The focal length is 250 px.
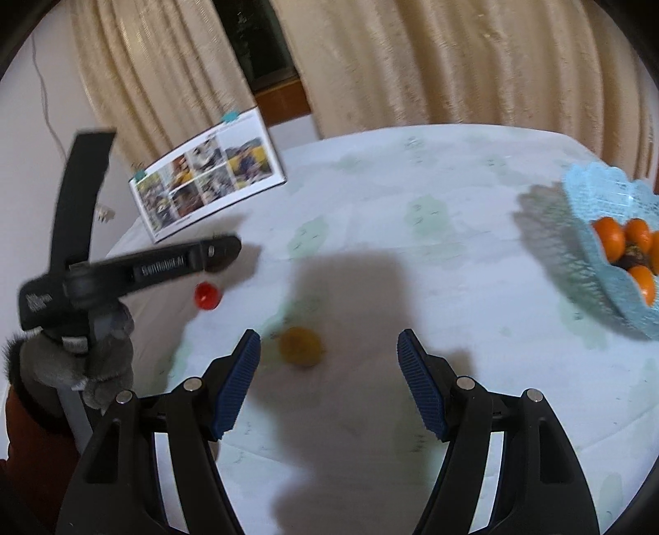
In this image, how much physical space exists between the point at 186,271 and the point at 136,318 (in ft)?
0.731

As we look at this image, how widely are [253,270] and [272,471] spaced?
0.618 feet

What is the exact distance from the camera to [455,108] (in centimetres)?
44.8

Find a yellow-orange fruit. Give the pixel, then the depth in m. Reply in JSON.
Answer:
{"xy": [301, 347], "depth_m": 0.148}

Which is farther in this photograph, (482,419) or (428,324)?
(428,324)

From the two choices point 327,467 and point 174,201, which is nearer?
point 327,467

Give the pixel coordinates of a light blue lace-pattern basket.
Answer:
(597, 264)

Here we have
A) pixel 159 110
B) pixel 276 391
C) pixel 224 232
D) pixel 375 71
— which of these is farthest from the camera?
pixel 159 110

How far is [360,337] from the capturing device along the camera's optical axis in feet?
0.532

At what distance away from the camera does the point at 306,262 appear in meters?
0.233

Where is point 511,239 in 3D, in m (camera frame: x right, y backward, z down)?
(0.159, -0.175, -0.027)

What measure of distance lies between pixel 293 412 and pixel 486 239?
0.199 m

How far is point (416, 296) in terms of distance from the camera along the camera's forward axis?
17.0 cm

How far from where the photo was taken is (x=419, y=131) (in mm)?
371

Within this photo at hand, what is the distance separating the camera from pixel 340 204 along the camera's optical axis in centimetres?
29.1

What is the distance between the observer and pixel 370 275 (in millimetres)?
199

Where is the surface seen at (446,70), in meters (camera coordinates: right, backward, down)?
(0.269, -0.387, -0.448)

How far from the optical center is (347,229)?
25.1 centimetres

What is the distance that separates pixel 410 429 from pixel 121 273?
0.169 meters
